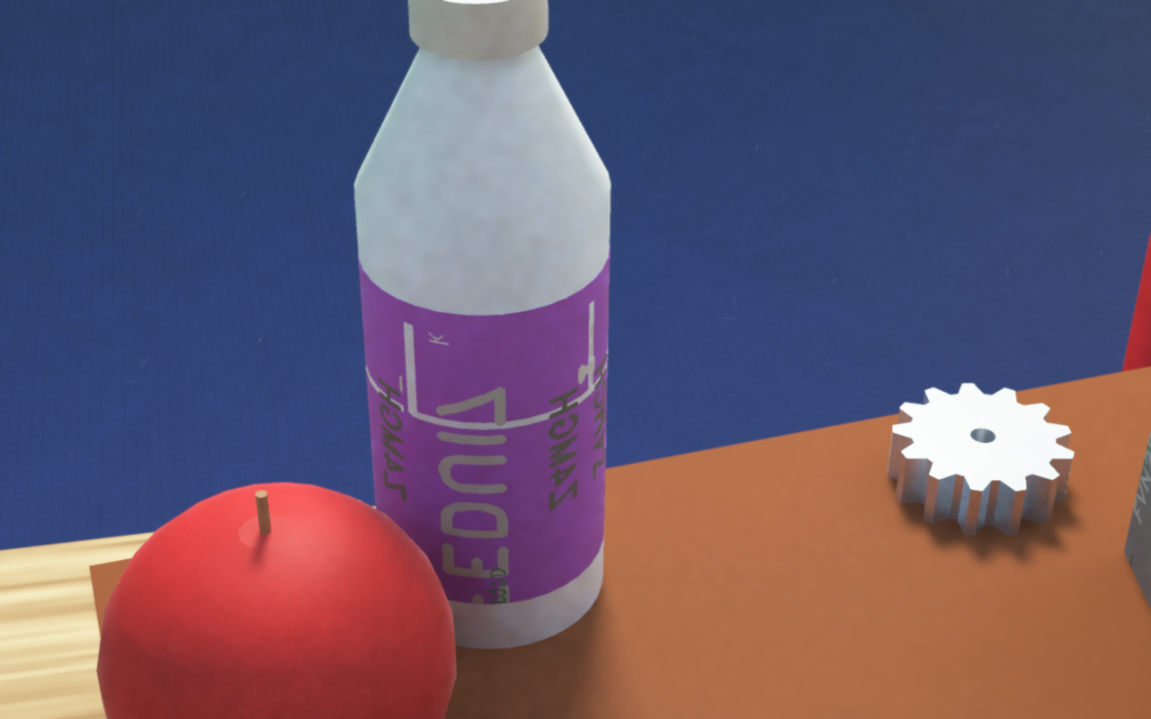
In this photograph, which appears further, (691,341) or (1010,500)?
(691,341)

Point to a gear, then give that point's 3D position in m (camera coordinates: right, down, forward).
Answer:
[980,459], at (0.110, 0.027, 0.520)

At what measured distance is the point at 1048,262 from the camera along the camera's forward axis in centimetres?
207.7

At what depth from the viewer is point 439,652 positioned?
1.352ft

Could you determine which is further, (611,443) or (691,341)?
(691,341)

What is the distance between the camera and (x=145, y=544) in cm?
42.0

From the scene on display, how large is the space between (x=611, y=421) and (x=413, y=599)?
56.25 inches

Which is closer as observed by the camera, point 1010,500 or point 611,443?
point 1010,500

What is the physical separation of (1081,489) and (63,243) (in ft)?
5.649

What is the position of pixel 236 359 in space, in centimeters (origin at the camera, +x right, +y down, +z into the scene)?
(-33.9, 0.0, 191.6)

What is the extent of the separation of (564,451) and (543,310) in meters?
0.042

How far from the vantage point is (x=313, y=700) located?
389mm

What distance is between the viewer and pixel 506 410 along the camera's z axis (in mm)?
439

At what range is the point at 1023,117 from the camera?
235.6 centimetres

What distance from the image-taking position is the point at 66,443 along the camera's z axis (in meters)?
1.802

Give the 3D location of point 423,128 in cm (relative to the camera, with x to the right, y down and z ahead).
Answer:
(-3.3, -5.0, 41.3)

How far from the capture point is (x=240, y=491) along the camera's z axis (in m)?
0.424

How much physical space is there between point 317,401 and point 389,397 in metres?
1.427
